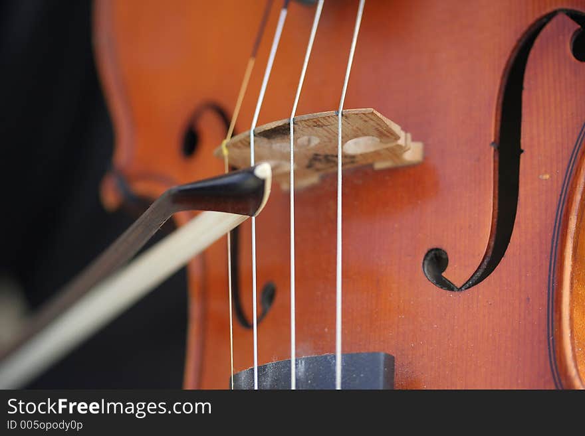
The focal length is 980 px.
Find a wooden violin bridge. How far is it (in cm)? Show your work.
Pixel: (323, 145)
Edge pixels: (215, 152), (421, 143)
Size in pixels = sqrt((421 - 215)^2 + (152 - 143)^2) = 206 px
Actual size: about 4.1 cm
Depth = focal length * actual size / size in pixels = 980 * 4.1 / 206 = 19.5 cm
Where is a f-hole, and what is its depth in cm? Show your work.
Pixel: (234, 233)
Edge pixels: (197, 107), (258, 322)
Size in pixels = sqrt((258 - 197)^2 + (322 - 107)^2) = 223 px
Actual size: about 5.3 cm
Depth = focal length * actual size / size in pixels = 980 * 5.3 / 223 = 23.3 cm
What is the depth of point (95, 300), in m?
0.194
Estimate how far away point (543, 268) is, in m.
0.178
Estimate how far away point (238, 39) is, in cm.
24.4
